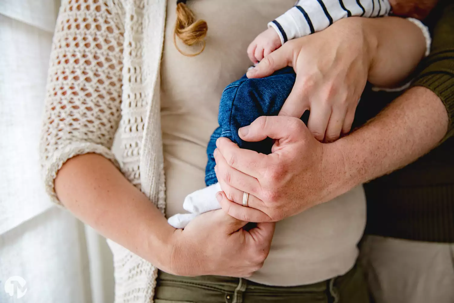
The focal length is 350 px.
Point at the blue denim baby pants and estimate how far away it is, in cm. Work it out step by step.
Position in the image: (248, 110)
Edges: (205, 181), (287, 67)
Apparent span = sqrt((287 - 205)**2 + (181 - 67)**2) = 140 px
True span ~ 20.0 cm
Distance = focal length * true span / apparent span = 350 * 20.0 / 140 = 50.0 cm
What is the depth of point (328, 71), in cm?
50.3
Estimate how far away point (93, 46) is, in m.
0.54
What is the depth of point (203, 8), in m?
0.58
